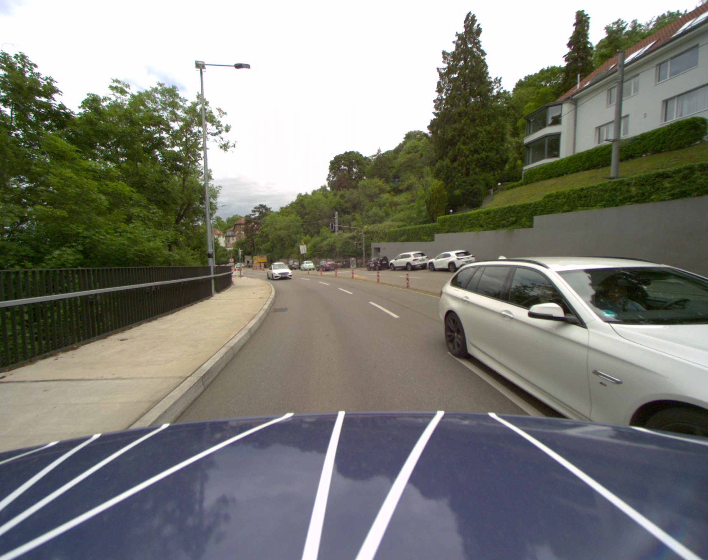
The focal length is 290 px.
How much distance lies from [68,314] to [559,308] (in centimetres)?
770

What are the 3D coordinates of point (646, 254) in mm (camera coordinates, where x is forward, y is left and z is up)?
(12542, -12004, 1071)

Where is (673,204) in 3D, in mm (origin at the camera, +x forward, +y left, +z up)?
(11659, -12259, 2916)

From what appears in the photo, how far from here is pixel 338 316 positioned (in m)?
8.83

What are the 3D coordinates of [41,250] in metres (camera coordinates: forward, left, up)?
(7.12, 8.00, 0.74)

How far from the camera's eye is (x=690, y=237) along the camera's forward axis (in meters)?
11.2

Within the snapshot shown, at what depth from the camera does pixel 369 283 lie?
18.6 meters

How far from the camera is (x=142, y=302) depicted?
22.6 feet

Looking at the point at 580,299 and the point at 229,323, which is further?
the point at 229,323

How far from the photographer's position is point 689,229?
441 inches

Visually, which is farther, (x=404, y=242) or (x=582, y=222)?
(x=404, y=242)

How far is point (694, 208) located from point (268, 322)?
613 inches

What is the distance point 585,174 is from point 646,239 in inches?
516

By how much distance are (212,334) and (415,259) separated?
72.6 feet

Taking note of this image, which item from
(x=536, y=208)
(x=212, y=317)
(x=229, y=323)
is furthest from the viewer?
(x=536, y=208)

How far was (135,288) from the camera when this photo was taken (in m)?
6.60

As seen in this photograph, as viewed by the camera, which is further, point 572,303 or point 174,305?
point 174,305

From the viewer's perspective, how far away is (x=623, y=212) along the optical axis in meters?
13.4

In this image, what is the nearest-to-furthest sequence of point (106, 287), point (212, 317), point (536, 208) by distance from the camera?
point (106, 287) < point (212, 317) < point (536, 208)

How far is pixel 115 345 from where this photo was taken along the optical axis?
18.0ft

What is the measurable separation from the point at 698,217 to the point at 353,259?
32.1 meters

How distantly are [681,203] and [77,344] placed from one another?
61.5 ft

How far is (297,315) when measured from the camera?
30.6 feet
